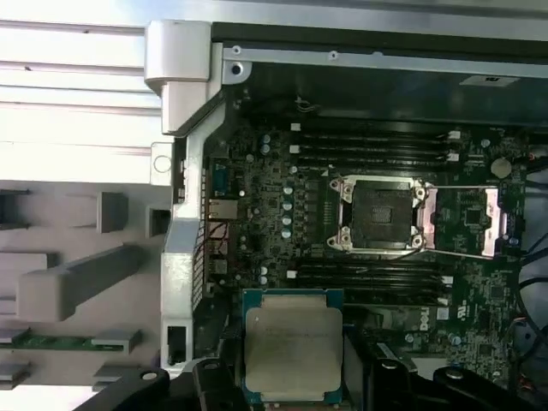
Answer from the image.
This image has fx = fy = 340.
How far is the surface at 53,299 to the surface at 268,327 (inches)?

Around 5.5 inches, point to point.

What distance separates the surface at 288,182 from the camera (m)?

Estimated at 0.329 metres.

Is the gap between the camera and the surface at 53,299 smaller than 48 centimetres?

yes

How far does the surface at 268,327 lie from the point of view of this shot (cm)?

Maybe 14.3 centimetres.

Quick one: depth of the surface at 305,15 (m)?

About 0.340 metres from the camera.

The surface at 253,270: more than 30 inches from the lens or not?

no

